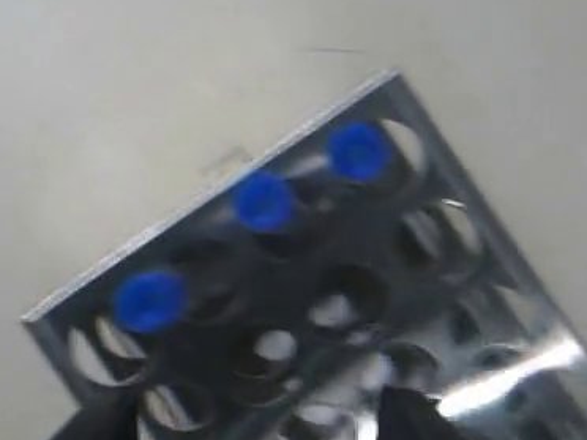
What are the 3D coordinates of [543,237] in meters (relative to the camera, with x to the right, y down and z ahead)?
(0.089, 0.006, 0.282)

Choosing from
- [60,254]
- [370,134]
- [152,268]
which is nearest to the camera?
[370,134]

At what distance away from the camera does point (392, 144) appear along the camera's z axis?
0.628ft

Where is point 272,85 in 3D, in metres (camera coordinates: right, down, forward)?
(-0.008, -0.048, 0.277)

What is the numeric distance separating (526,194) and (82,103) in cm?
16.0

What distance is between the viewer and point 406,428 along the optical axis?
0.335 ft

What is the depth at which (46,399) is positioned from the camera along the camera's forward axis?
0.266m

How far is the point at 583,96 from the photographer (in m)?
0.283

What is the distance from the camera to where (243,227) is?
0.617ft

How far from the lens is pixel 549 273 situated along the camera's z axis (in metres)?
0.282

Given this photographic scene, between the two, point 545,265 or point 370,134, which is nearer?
point 370,134

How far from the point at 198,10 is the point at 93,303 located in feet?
0.432

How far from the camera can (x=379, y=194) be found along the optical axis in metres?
0.190

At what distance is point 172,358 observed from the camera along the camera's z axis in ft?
0.611

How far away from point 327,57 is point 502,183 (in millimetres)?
77

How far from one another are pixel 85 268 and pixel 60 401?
47 millimetres

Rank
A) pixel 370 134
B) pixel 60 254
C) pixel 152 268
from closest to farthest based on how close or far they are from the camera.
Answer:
pixel 370 134, pixel 152 268, pixel 60 254

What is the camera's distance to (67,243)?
0.270m

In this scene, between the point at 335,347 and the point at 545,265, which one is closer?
the point at 335,347

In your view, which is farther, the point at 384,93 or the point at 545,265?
the point at 545,265

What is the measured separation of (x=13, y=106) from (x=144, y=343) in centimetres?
12.6

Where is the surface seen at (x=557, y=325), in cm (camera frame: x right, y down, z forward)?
(6.4, 2.6, 19.3)

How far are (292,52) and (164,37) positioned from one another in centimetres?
4.6
